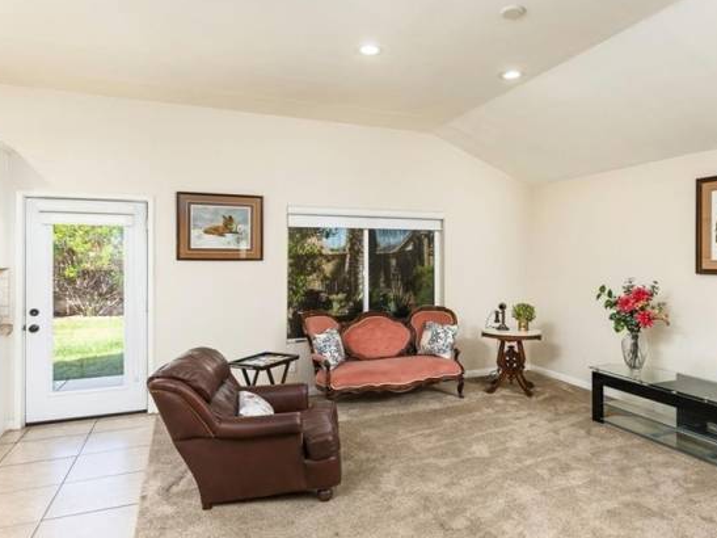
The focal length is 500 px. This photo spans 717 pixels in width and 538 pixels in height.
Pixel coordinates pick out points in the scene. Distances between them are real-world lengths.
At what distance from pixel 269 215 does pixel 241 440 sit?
288 cm

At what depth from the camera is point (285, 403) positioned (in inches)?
153

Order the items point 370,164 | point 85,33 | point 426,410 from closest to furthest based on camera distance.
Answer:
point 85,33 → point 426,410 → point 370,164

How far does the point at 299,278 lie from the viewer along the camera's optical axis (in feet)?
18.5

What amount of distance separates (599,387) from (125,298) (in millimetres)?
4538

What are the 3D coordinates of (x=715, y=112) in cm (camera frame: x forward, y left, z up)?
(362, -276, 121)

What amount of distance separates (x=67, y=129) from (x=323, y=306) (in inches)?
118

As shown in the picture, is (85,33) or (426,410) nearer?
(85,33)

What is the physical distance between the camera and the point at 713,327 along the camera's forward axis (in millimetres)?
4117

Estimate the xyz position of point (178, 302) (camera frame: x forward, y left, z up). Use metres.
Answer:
(5.12, 1.75, -0.33)

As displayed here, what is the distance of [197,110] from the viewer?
515cm

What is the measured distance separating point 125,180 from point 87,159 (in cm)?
35

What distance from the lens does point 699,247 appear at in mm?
4200

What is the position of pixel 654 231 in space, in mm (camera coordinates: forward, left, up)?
(4691, -2926, 368)

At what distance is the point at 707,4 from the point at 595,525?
307cm

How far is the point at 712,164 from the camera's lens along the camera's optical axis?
4102 mm

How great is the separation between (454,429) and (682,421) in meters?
1.85

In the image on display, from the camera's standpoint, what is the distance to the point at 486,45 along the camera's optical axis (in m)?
3.49

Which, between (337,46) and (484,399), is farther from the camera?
(484,399)

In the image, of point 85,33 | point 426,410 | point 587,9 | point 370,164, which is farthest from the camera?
point 370,164

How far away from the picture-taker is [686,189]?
4360 millimetres

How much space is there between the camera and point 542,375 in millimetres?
6132

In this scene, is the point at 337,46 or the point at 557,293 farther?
the point at 557,293
